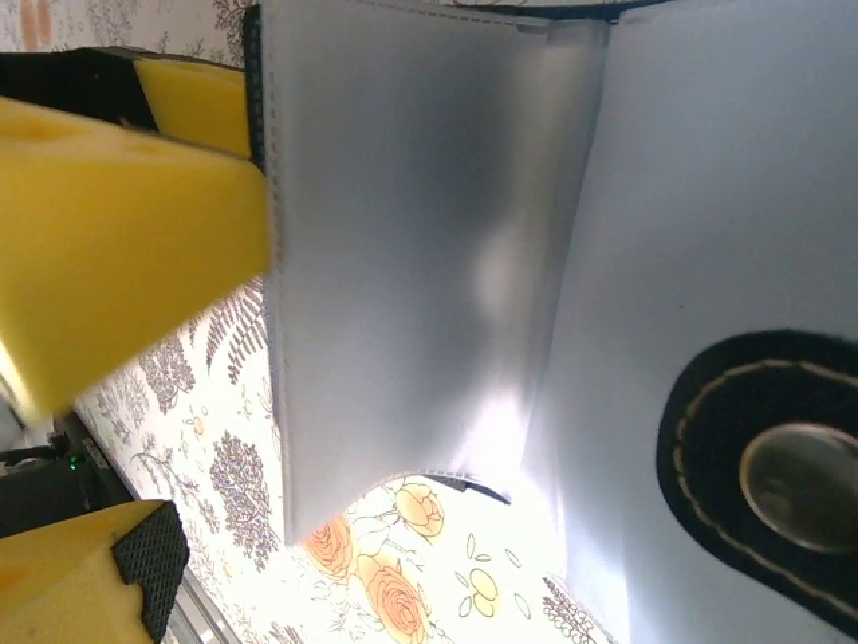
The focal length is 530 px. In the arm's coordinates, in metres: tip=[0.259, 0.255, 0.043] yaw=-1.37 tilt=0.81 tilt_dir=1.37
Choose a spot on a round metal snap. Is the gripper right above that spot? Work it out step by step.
Round metal snap: pixel (794, 470)
Spot straight below the gripper: (540, 462)
Gap right in the image ≈ 0.048 m
Gap up in the image ≈ 0.014 m
Image right, in the arm's axes = (cos(yaw), sin(yaw)) = (cos(-1.37), sin(-1.37)) = (0.199, -0.980)
Image up, in the arm's axes = (-sin(yaw), cos(yaw)) = (0.980, 0.199)
Move = gap right · image right + gap up · image up = 0.048 · (0.199, -0.980) + 0.014 · (0.980, 0.199) = (0.023, -0.044) m
Goal = tip + move = (0.259, 0.255) + (0.023, -0.044) = (0.282, 0.211) m
Length of the move = √(0.023² + (-0.044)²) = 0.050 m
Lined up (within 0.02 m)? 0.050 ≥ 0.02, so no
